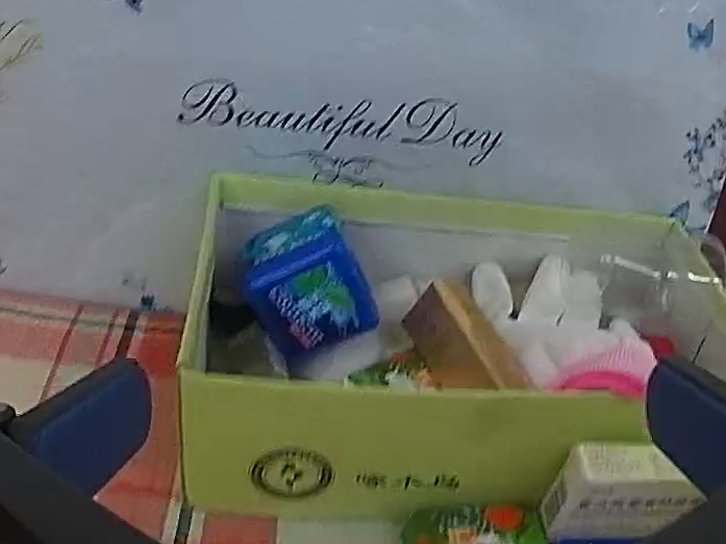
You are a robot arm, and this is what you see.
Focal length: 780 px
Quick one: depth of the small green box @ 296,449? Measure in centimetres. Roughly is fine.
The small green box @ 296,449 has a depth from the camera of 31 centimetres.
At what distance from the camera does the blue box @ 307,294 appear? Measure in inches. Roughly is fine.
Relative to the camera, the blue box @ 307,294 sits at a depth of 15 inches.
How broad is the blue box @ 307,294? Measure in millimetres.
For the blue box @ 307,294, the width is 57 millimetres.
